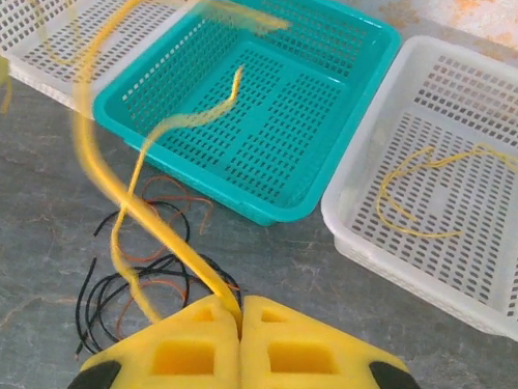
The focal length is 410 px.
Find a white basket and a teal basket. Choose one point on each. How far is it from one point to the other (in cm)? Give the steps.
White basket: pixel (500, 276), depth ~ 47.0 cm
Teal basket: pixel (265, 161), depth ~ 53.6 cm
Offset across the image ~ 30.4 cm
Depth offset = 53.6 - 47.0 = 6.6 cm
Distance = sqrt(offset across the image**2 + depth offset**2) = sqrt(30.4**2 + 6.6**2) = 31.1 cm
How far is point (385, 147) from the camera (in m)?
0.564
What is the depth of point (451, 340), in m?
0.433
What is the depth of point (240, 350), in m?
0.067
